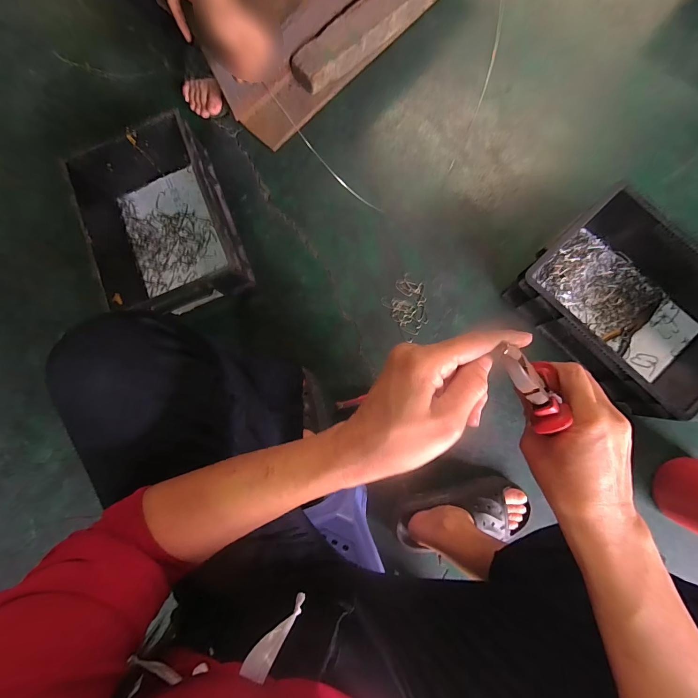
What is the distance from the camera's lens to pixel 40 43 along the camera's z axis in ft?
2.636

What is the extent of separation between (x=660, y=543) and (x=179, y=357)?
0.888m

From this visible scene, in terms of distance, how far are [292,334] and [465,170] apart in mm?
504

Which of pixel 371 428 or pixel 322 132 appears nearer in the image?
pixel 371 428

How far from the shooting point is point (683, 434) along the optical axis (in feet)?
2.102

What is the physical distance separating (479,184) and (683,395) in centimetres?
56.0

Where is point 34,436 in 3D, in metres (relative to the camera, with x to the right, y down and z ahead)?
(-0.613, 0.171, 0.650)

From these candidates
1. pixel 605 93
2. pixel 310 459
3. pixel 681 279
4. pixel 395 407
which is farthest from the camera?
pixel 605 93

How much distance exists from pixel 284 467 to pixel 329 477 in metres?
0.032

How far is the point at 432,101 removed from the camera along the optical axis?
2.433 feet

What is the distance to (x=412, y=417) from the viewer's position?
7.45 inches

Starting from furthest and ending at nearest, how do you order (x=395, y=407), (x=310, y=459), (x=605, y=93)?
1. (x=605, y=93)
2. (x=310, y=459)
3. (x=395, y=407)

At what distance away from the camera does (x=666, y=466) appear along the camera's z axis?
610 millimetres

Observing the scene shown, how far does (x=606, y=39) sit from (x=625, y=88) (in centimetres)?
12.6

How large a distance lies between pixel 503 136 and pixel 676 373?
1.920ft

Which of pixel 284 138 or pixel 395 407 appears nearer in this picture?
pixel 395 407

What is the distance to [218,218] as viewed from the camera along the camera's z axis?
59.1 cm

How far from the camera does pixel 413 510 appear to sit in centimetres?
58.0

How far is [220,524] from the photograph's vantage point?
0.224 metres

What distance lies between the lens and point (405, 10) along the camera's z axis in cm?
71.6

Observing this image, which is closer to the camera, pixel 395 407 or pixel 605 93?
pixel 395 407

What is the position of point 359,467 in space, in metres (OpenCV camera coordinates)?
(0.006, 0.071, 0.201)

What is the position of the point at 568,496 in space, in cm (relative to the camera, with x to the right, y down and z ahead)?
(15.1, 10.2, 23.0)
